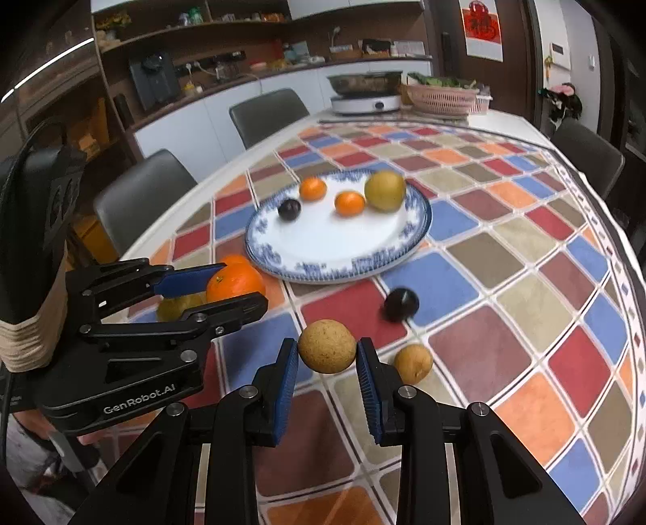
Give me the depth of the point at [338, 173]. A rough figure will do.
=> The camera is 14 in from the point at [338, 173].
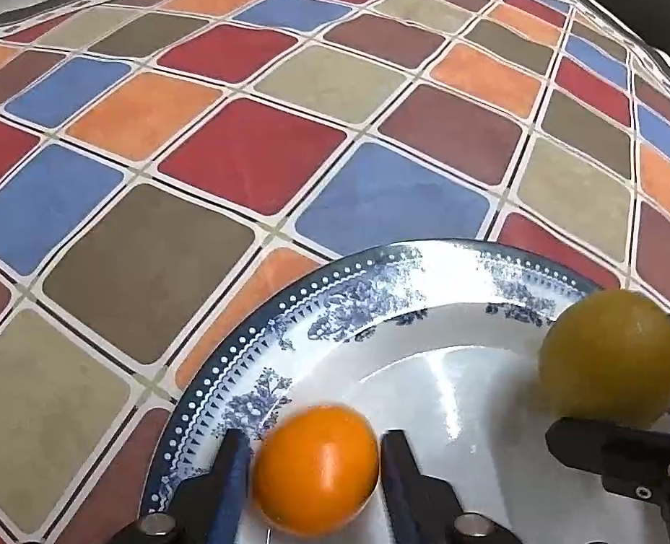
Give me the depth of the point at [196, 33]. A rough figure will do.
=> The camera is 11 in from the point at [196, 33].
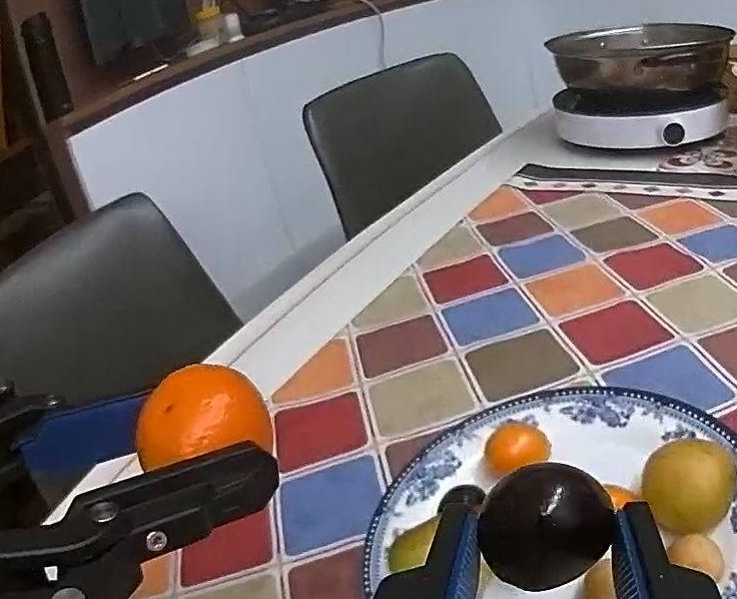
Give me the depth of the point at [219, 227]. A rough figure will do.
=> The camera is 45 in from the point at [219, 227].
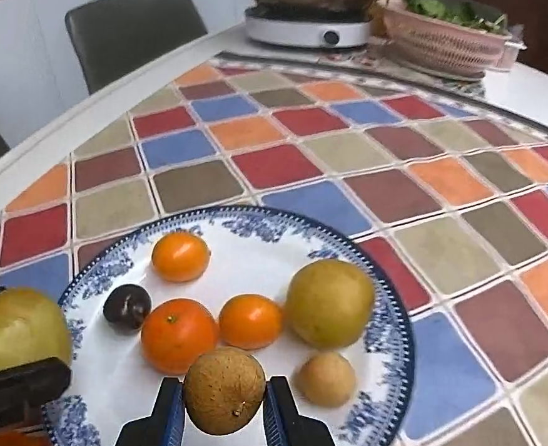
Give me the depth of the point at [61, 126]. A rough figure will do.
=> The camera is 18 in from the point at [61, 126].
